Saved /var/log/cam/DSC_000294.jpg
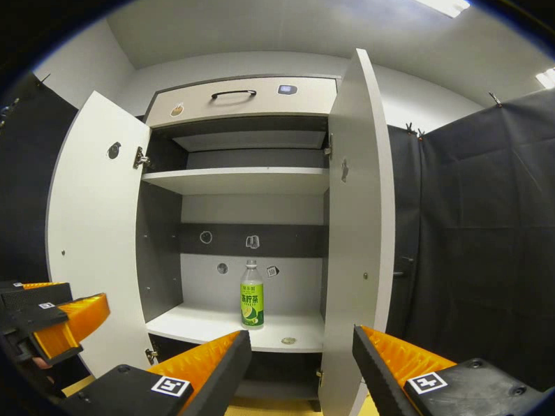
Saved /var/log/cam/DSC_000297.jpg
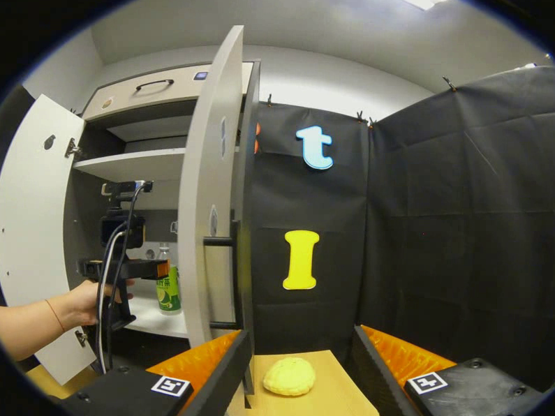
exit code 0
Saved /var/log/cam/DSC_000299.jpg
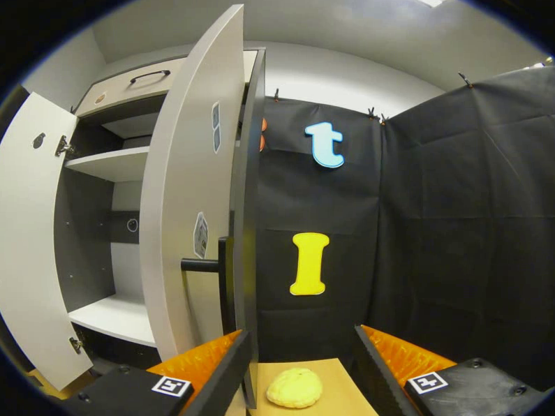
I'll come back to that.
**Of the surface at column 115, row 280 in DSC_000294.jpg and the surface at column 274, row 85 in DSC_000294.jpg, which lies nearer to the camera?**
the surface at column 115, row 280 in DSC_000294.jpg

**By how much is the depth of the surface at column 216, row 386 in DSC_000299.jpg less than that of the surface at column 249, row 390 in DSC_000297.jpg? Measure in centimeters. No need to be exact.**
30 centimeters

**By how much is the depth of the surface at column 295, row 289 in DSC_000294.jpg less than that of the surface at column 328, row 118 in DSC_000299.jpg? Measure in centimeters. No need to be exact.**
39 centimeters

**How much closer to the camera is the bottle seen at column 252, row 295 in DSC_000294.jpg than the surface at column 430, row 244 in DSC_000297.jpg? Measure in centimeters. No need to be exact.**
16 centimeters

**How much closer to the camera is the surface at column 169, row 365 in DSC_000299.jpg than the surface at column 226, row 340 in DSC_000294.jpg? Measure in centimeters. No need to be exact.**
4 centimeters

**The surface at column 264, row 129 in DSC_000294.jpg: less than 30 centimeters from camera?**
no

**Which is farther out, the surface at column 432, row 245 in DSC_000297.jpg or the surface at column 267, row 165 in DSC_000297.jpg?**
the surface at column 267, row 165 in DSC_000297.jpg

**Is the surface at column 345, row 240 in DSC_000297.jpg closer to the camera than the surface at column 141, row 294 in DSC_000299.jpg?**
no

